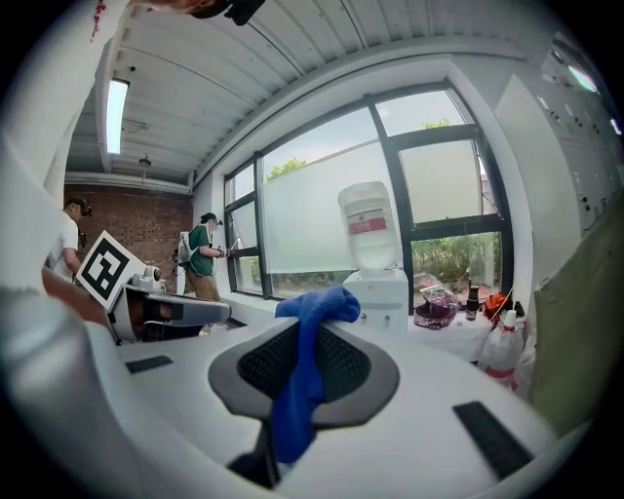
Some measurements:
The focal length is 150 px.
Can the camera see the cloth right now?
yep
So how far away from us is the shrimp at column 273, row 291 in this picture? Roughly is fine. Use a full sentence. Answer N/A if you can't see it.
N/A
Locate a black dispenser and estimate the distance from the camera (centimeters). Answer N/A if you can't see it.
N/A
